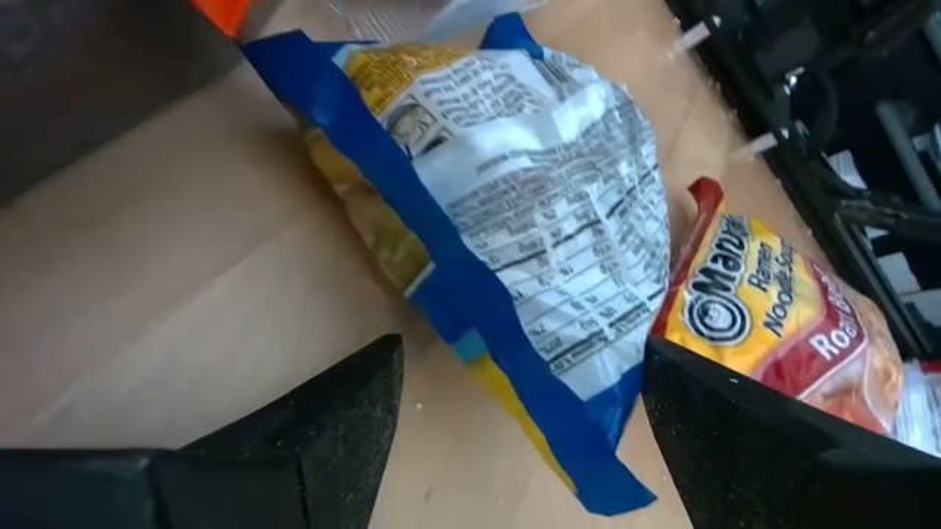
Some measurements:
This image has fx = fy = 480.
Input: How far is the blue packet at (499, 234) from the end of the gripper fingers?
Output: Around 29 mm, I'd say.
